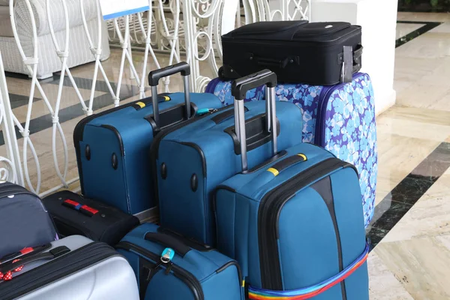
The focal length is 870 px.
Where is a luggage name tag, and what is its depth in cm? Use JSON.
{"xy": [347, 64], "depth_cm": 344.5}
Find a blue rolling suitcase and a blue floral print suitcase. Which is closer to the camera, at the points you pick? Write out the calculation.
Blue rolling suitcase: at (216, 158), depth ≈ 280.3 cm
Blue floral print suitcase: at (331, 122), depth ≈ 335.7 cm
Compare the depths: 280.3 < 335.7
Answer: blue rolling suitcase
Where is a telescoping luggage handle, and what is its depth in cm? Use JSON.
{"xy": [240, 112], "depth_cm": 279.8}
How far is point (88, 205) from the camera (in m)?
3.060
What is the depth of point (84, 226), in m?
2.922
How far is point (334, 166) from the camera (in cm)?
287.0
